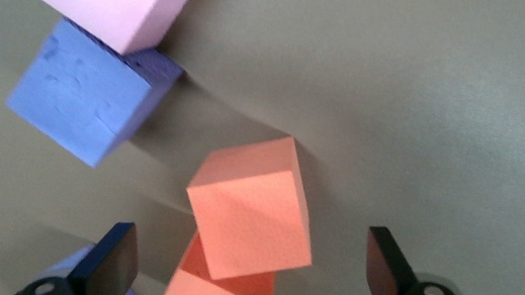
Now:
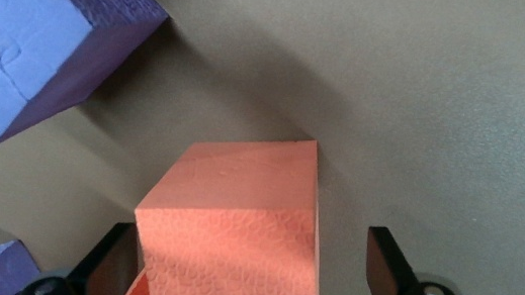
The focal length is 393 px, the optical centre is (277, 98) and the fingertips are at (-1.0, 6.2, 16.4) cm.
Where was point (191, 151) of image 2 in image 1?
[211, 155]
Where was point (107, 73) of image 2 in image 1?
[148, 113]
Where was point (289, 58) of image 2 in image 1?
[266, 85]
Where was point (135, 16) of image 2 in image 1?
[167, 74]
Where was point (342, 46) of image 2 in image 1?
[300, 73]
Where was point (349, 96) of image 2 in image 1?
[311, 105]
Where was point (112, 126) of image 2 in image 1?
[153, 149]
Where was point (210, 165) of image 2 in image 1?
[226, 160]
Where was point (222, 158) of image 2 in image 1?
[232, 155]
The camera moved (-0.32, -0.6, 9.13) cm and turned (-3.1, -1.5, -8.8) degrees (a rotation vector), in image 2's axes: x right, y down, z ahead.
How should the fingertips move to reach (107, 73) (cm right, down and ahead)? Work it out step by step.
In image 1: (148, 113)
Lens distortion: small
Without the rotation = (148, 113) rotated by (3.1, 1.5, 8.8) degrees = (160, 73)
Disparity in x = 160 − 107 = 53 px
Pixels from centre = 160 − 277 = -117 px
Depth = (focal length × move right − pixels from centre × move ahead) ÷ disparity = (393 × (-0.32) − (-117) × 9.13) ÷ 53 = (-125.76 − (-1068.21)) ÷ 53 = 942.45 ÷ 53 = 17.8 cm
Right of the camera = (x − centre x) × depth ÷ focal length = (107 − 277) × 17.8 ÷ 393 = -7.7 cm
Down from the camera = (y − centre y) × depth ÷ focal length = (73 − 98) × 17.8 ÷ 393 = -1.1 cm
Offset = (right, down, depth) − fingertips = (-7.7, -1.1, 17.8) − (-1.0, 6.2, 16.4) = (-6.7, -7.3, 1.4) cm
Would closing now pinch that exact spot? no
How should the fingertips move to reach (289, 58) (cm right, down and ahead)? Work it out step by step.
In image 1: (266, 85)
Lens distortion: small
Without the rotation = (266, 85) rotated by (3.1, 1.5, 8.8) degrees = (280, 63)
Disparity in x = 280 − 289 = -9 px, too small to triangulate
Depth ≈ 17.4 cm
Right of the camera = (x − centre x) × depth ÷ focal length = (289 − 277) × 17.4 ÷ 393 = 0.5 cm
Down from the camera = (y − centre y) × depth ÷ focal length = (58 − 98) × 17.4 ÷ 393 = -1.8 cm
Offset = (right, down, depth) − fingertips = (0.5, -1.8, 17.4) − (-1.0, 6.2, 16.4) = (1.5, -8.0, 1.0) cm
Would closing now pinch that exact spot? no
